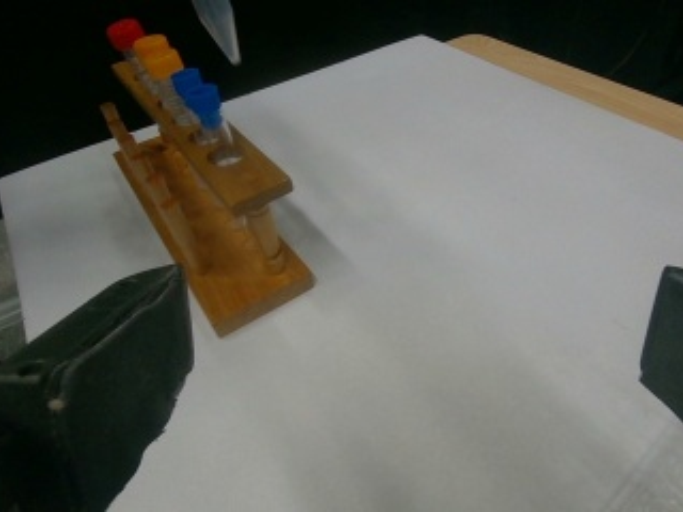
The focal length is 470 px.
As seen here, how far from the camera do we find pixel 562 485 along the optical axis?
0.662 ft

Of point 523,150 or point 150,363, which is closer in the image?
point 150,363

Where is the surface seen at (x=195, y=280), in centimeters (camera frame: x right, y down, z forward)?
(-9.2, 1.6, 29.9)

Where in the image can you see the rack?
(205, 201)

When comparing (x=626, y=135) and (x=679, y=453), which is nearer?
(x=679, y=453)

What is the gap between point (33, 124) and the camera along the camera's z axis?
103.0cm

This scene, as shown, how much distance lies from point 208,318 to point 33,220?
214 millimetres

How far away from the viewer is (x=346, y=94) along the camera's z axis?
0.496 meters

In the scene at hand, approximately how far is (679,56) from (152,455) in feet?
5.626

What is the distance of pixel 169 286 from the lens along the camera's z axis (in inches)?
3.12

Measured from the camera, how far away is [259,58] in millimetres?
1003

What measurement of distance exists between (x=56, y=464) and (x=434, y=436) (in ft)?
0.646

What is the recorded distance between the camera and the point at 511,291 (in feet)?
0.929

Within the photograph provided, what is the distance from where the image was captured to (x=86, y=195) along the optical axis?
40.8 cm

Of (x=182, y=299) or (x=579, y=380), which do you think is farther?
(x=579, y=380)

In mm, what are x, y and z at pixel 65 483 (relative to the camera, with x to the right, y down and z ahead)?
(-33, 27, 58)

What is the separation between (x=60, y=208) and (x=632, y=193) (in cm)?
45.7

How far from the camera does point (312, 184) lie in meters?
0.387
